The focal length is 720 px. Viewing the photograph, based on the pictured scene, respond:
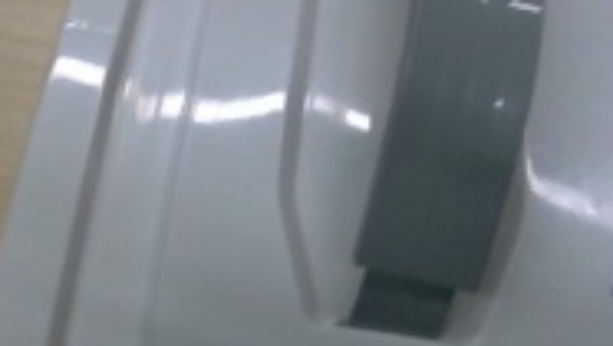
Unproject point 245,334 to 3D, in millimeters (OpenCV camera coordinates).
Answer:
(-14, 35, 160)

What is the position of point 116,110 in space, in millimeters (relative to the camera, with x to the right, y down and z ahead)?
(-49, -16, 179)

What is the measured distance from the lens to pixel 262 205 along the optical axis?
0.561ft

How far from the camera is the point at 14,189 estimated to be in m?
0.17

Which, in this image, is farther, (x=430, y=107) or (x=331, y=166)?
(x=331, y=166)

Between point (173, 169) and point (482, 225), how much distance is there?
7.3 centimetres

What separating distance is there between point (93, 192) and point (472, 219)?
0.285ft

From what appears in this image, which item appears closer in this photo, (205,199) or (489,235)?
(489,235)

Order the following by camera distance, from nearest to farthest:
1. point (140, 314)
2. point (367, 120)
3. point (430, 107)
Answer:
point (430, 107) < point (140, 314) < point (367, 120)

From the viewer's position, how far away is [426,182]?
14.1 cm

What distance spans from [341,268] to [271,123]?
0.04 m

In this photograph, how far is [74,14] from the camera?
182mm

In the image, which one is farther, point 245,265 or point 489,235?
point 245,265

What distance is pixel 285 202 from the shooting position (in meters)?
0.17

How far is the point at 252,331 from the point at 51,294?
0.04m

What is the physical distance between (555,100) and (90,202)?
4.55 inches

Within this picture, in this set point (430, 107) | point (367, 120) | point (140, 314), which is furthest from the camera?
point (367, 120)

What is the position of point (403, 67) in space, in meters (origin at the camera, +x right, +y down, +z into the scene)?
(0.018, -0.020, 0.138)

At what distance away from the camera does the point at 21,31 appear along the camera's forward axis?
0.612ft

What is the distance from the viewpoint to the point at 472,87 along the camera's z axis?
138mm

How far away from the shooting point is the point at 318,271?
165mm

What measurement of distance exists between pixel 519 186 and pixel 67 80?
0.11 meters

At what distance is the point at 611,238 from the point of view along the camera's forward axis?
0.562 feet
